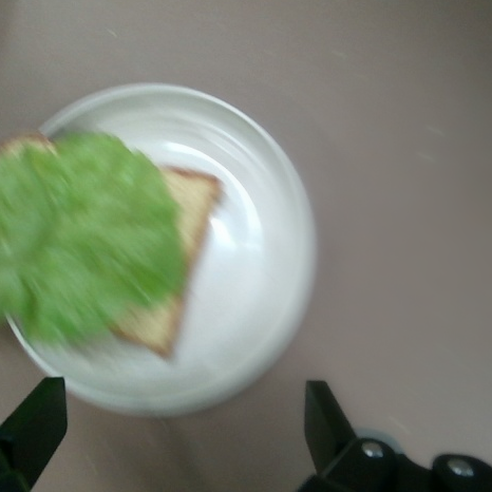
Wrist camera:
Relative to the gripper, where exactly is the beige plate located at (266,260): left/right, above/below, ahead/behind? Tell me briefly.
Go 44 mm right, 36 mm up and 99 mm forward.

